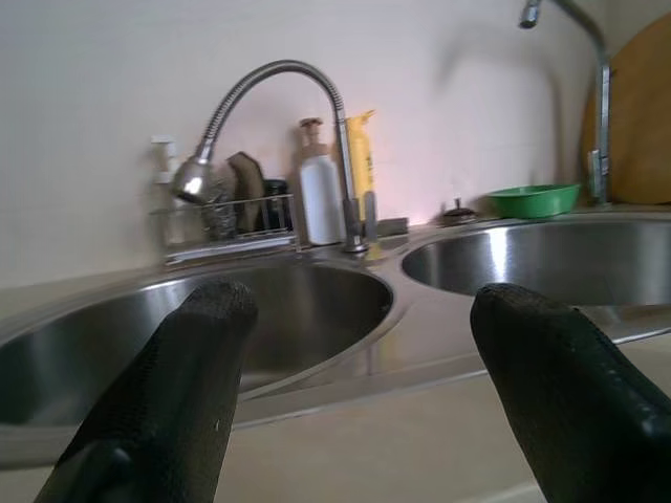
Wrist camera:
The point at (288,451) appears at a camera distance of 172 millimetres.
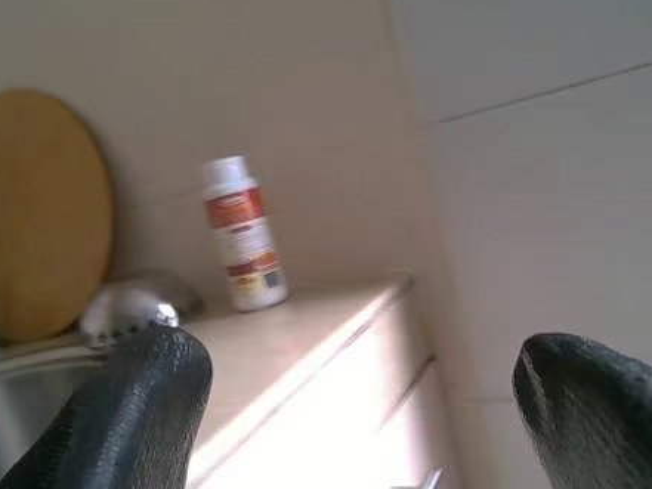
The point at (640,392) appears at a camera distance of 71 millimetres.
